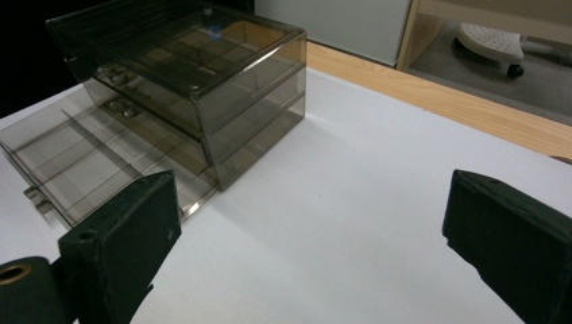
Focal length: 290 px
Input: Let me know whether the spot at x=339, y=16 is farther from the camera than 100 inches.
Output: No.
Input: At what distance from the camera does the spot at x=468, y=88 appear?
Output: 134 centimetres.
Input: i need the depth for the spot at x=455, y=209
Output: 9 centimetres.
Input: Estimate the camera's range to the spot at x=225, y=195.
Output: 27 centimetres.
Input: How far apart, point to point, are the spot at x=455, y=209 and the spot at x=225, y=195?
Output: 21 centimetres.
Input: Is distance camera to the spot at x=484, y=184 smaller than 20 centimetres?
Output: Yes.
